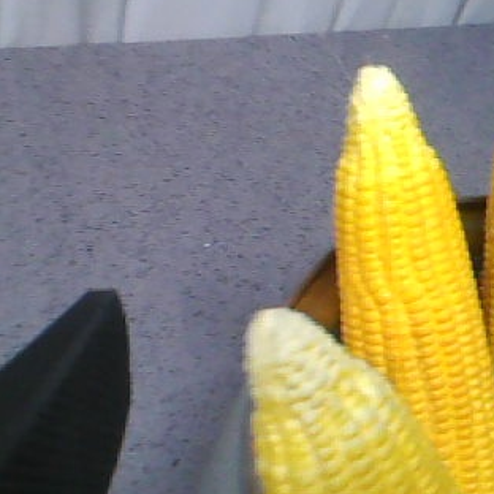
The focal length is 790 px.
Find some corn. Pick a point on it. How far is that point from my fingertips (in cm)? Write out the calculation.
Where the fingertips would meet: at (312, 333), depth ≈ 12.0 cm
Corn: at (407, 281), depth ≈ 25.7 cm
Ahead = object depth − fingertip depth = 25.7 − 12.0 = 13.7 cm
Right of the fingertips ≈ 3.1 cm
Down from the fingertips ≈ 1.7 cm
Distance = √(ahead² + right² + down²) = √(13.7² + 3.1² + 1.7²) = 14.1 cm
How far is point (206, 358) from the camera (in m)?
0.404
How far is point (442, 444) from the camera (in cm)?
26.2
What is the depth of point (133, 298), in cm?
42.2
